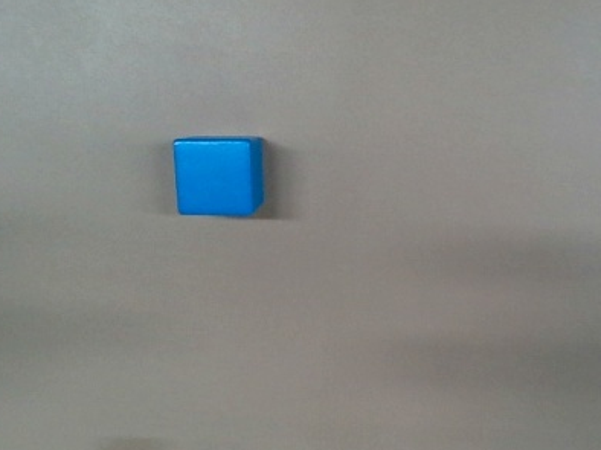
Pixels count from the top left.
1. Distance of the surface at (487, 67) from the lens?
41.3cm
2. Distance of the surface at (3, 426) from the lens?
50.4cm
3. Distance of the surface at (261, 218) from the lens?
45.0cm
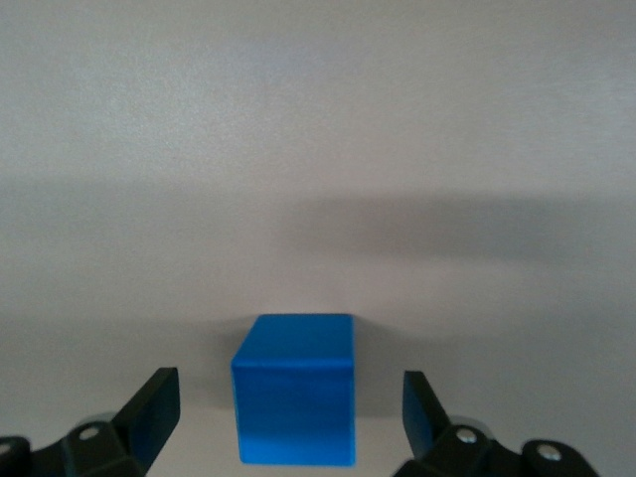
4. Distance of the surface at (386, 347) from the lens?
20.0cm
5. Distance of the surface at (359, 59) from the lens?
17.2cm
6. Distance of the surface at (129, 263) from the lens?
19.9cm
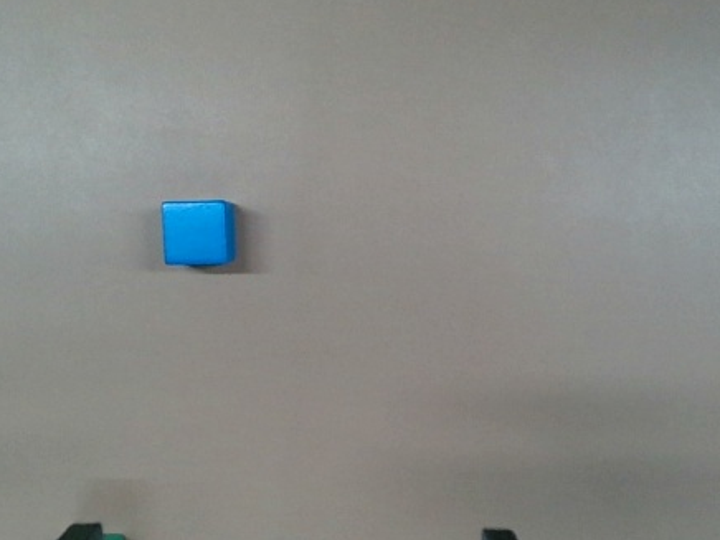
7. Distance of the surface at (638, 28) from the lens?
55.4cm
8. Distance of the surface at (466, 103) from the lens?
55.1cm
9. Distance of the surface at (426, 341) from the lens?
56.3cm
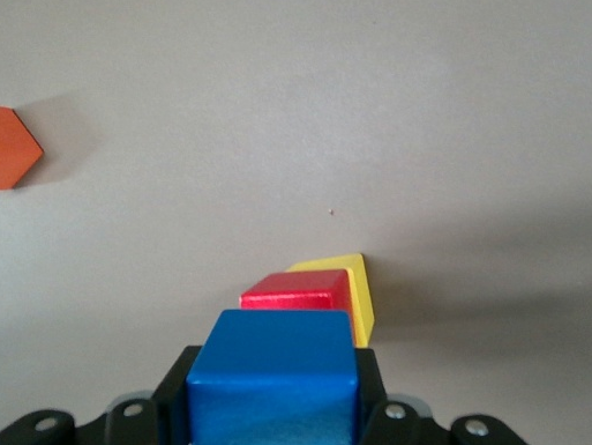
10. Distance of the surface at (156, 169) from the lens?
34.0cm
11. Distance of the surface at (156, 26) from the lens?
32.6cm
12. Distance of the surface at (319, 213) from the lens?
31.0cm
